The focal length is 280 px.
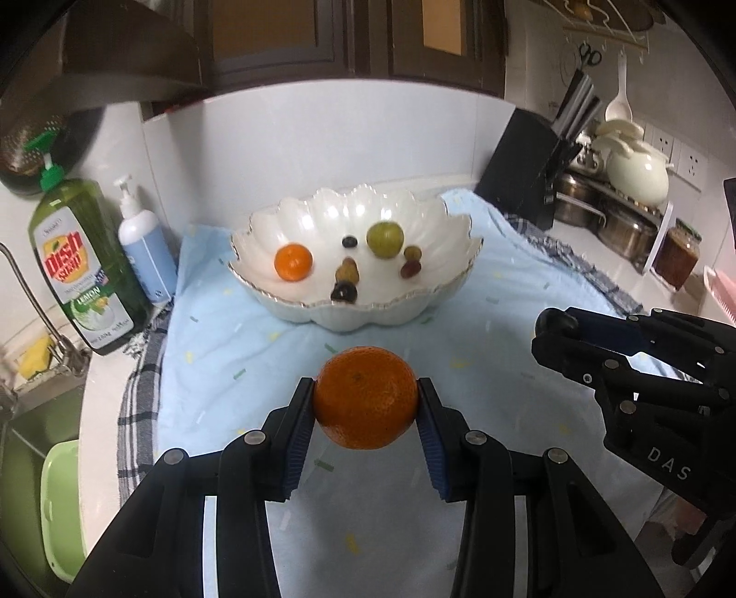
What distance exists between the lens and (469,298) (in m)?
0.31

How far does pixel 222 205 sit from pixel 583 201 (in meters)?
0.72

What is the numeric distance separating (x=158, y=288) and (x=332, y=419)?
0.34 metres

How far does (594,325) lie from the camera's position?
120 mm

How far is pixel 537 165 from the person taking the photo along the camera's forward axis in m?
0.37

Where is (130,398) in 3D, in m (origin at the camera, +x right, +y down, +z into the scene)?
(-0.240, 0.088, 0.207)

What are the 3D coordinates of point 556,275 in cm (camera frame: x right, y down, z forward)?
(27.8, -5.4, 33.8)

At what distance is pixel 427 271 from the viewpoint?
33.2 cm

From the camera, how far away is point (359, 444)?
100mm

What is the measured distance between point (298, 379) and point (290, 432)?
160 millimetres

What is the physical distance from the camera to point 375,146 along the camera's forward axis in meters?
0.41

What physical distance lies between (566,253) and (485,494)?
0.50m

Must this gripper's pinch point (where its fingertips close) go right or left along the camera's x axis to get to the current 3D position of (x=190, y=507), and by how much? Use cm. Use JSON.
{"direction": "left", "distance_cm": 4.8}

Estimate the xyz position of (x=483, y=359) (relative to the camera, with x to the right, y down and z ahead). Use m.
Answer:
(0.112, 0.044, 0.248)

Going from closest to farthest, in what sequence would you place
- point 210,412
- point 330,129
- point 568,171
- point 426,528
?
point 426,528
point 210,412
point 330,129
point 568,171

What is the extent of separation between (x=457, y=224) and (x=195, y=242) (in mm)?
355

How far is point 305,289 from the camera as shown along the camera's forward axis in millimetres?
322

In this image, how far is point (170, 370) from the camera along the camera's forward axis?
23.5 cm

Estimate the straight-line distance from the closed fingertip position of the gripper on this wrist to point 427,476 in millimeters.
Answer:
102

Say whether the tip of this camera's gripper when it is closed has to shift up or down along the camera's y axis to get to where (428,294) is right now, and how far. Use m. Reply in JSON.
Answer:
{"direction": "up", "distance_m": 0.049}

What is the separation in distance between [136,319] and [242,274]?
0.588ft

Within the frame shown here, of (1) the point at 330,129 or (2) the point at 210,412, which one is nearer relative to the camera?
(2) the point at 210,412

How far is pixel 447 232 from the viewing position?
34.4 cm

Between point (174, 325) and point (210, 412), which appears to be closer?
point (210, 412)

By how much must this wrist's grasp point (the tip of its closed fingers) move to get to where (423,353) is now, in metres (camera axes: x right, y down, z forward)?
(0.055, 0.003, 0.126)

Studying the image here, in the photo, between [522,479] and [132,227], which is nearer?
[522,479]

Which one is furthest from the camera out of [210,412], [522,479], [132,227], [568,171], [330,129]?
[568,171]
